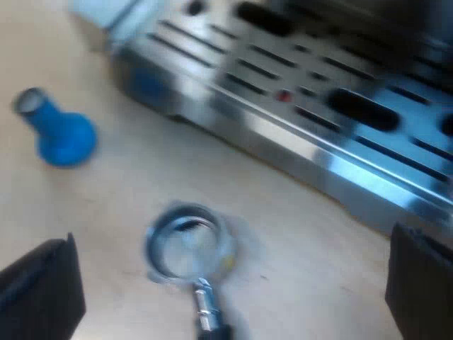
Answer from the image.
> Give the depth of the blue tamper relative to the camera. Roughly is fine.
35 centimetres
> How long is the blue tamper physically? Roughly is fine.
7 centimetres
> 2 centimetres: is the blue tamper wider than that? (yes/no)
yes
> How far do you reckon the metal holder located at column 190, row 244 is from the blue tamper located at column 61, row 134? Roughly is fine.
14 centimetres
